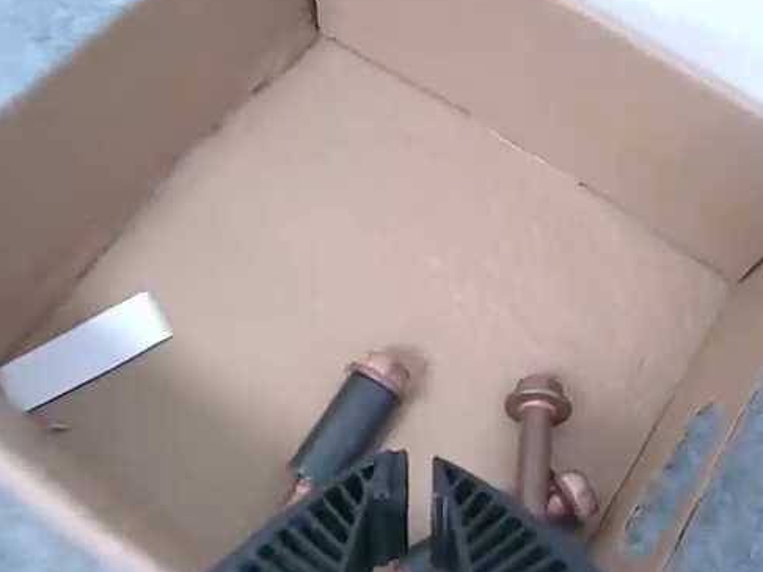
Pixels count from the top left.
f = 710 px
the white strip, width roughly 1.9cm
